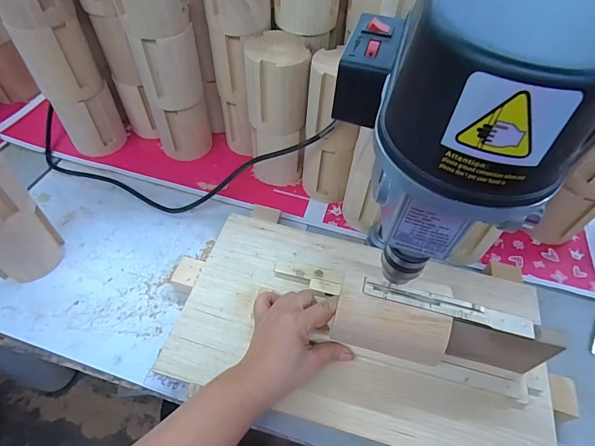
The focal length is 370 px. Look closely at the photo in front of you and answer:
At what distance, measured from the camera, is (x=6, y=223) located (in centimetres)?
38.9

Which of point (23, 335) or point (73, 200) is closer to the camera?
point (23, 335)

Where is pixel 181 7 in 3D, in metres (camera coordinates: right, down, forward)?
(-0.136, -0.253, 0.433)

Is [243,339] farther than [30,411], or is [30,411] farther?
[30,411]

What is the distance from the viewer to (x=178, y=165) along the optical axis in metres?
0.582

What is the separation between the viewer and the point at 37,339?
413mm

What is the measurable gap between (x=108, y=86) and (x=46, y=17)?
12.6 cm

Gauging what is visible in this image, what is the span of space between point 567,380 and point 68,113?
704 millimetres

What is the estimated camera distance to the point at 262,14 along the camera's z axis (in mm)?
438

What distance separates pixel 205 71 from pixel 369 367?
44.6cm

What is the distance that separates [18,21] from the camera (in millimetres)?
434

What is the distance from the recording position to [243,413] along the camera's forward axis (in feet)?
1.002

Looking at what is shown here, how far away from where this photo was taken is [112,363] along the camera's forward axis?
39.7 centimetres

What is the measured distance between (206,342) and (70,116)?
0.396 meters

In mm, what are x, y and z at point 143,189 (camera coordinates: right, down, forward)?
(-230, -50, 552)

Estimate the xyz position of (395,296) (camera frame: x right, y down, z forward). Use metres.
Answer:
(0.088, 0.066, 0.330)

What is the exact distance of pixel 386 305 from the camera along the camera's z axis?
32.9 centimetres

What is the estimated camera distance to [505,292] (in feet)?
1.401

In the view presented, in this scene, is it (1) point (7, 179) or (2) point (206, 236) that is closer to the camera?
(1) point (7, 179)

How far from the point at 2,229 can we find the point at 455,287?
494 mm

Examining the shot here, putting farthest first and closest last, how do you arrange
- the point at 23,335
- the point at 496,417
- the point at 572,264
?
the point at 572,264, the point at 23,335, the point at 496,417

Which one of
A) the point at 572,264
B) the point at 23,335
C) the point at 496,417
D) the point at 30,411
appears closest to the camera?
the point at 496,417

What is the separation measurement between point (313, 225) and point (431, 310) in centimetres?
23.6
